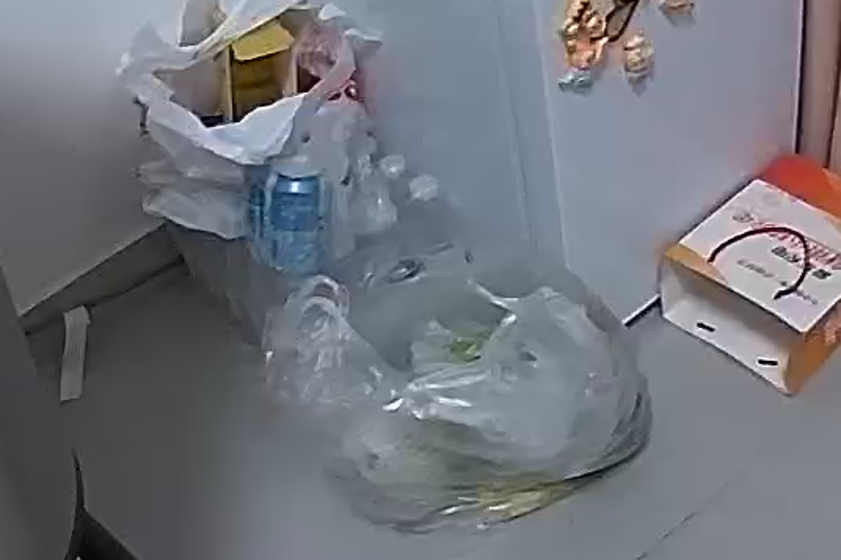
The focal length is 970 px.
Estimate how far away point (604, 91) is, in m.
0.899
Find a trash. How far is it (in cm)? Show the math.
Location: (465, 389)
Edges: (306, 413), (637, 367)
Span in the image = sqrt((637 - 306)**2 + (413 - 367)**2) = 334 px
Actual span ~ 33.1 cm
Depth = focal length * actual span / span in the image = 970 * 33.1 / 334 = 96.1 cm
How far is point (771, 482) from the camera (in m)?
1.006
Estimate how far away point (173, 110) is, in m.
0.949
